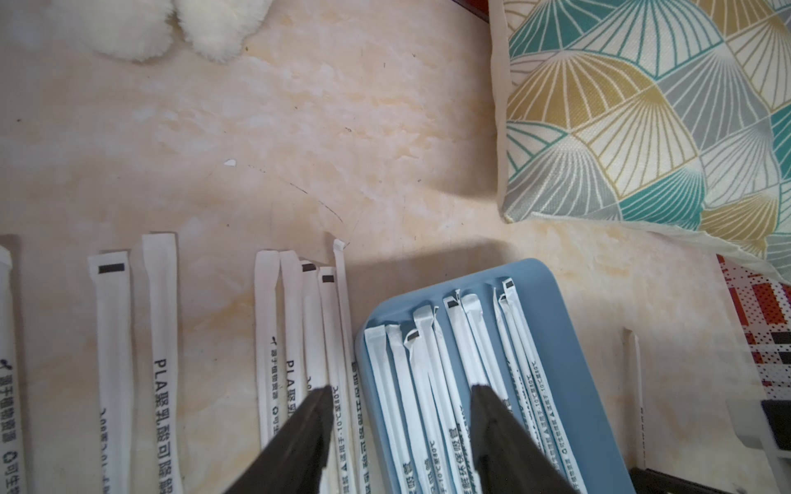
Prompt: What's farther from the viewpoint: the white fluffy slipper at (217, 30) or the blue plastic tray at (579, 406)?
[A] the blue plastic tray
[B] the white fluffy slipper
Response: [A] the blue plastic tray

